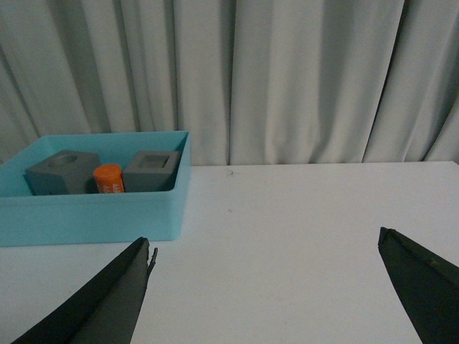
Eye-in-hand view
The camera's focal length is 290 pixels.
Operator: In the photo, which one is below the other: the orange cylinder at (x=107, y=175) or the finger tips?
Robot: the finger tips
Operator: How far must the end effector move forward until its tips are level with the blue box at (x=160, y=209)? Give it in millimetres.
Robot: 271 mm
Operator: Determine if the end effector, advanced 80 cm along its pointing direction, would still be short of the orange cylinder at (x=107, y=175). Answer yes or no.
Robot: no
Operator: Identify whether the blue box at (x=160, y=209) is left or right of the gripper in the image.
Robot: left
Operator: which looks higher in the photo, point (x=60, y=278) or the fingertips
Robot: the fingertips
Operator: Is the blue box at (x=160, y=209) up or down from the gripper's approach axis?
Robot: down
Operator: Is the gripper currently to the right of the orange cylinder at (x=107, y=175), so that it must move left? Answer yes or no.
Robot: yes
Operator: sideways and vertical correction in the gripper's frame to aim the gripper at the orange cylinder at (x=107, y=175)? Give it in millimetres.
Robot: left by 220 mm / down by 176 mm
